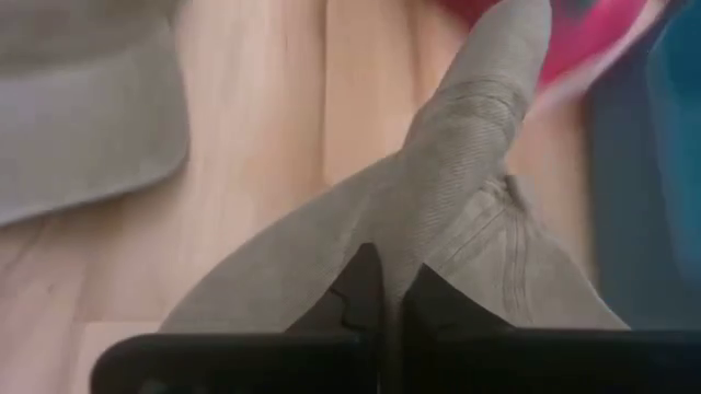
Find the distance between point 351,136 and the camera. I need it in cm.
Its depth is about 25.9 centimeters.
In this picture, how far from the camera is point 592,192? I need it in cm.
It's about 28.6 centimeters away.
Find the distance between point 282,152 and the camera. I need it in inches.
Somewhere near 9.6 inches.
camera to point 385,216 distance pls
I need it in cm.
The camera is 11.3 centimeters from point 385,216.
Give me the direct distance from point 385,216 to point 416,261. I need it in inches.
Just about 1.0 inches.
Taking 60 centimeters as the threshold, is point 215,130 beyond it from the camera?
No.
